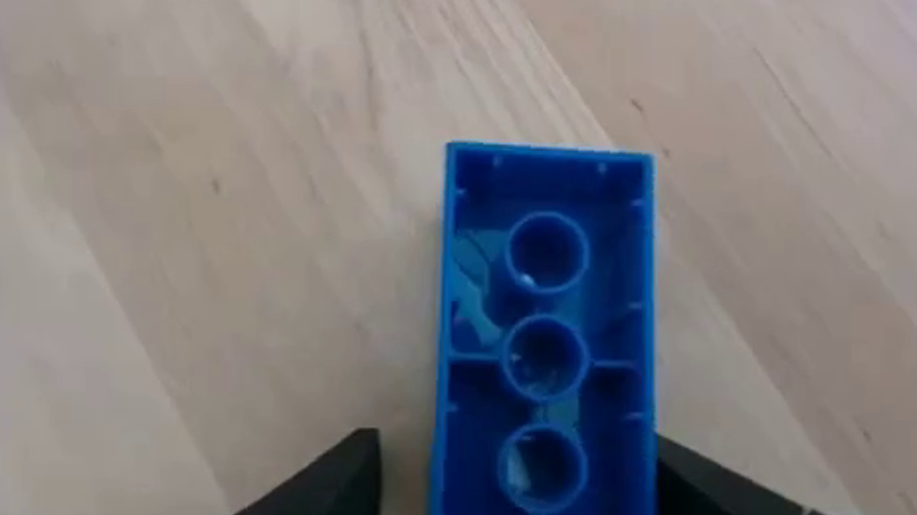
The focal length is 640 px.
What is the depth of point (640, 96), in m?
0.121
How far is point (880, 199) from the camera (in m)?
0.121
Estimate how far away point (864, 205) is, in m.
0.121
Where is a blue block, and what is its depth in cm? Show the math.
Location: (543, 450)
Endpoints: (440, 365), (652, 365)
Size in pixels = 652 − 440 = 212 px
Physical size ≈ 2.9 cm
Depth = focal length × physical size / size in pixels = 640 × 2.9 / 212 = 8.8 cm
